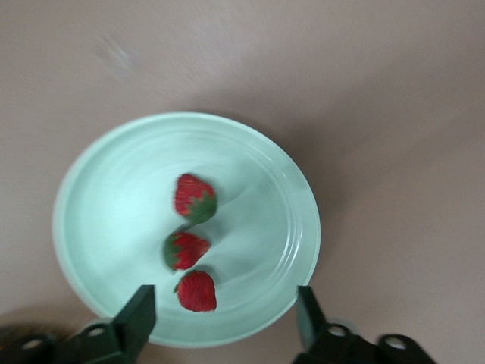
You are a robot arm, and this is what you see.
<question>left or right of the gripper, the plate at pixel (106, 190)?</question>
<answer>left</answer>
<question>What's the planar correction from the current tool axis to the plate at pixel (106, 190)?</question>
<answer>left by 10 cm / up by 5 cm</answer>
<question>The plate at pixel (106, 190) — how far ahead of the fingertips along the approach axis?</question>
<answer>around 7 cm</answer>
